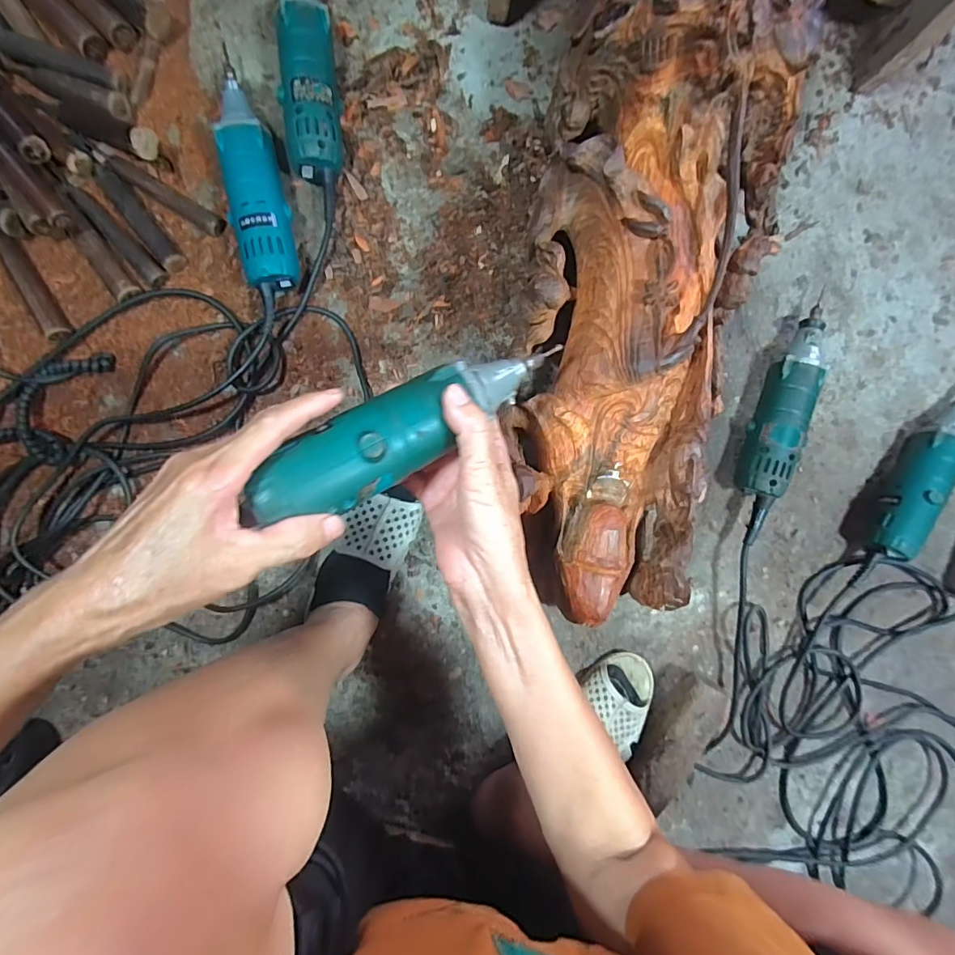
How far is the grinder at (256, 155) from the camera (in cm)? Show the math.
Edge pixels: (225, 48), (286, 288)
True size: about 24.8 cm
Size in the image = sqrt((286 - 225)^2 + (288 - 48)^2) = 248 px
Focal length: about 480 px
Depth = focal length * true size / size in the image = 480 * 24.8 / 248 = 48.0 cm
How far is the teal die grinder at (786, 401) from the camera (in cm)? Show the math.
Edge pixels: (819, 303), (751, 495)
True size: about 22.2 cm
Size in the image = sqrt((819 - 751)^2 + (495 - 303)^2) = 204 px
Depth = focal length * true size / size in the image = 480 * 22.2 / 204 = 52.2 cm
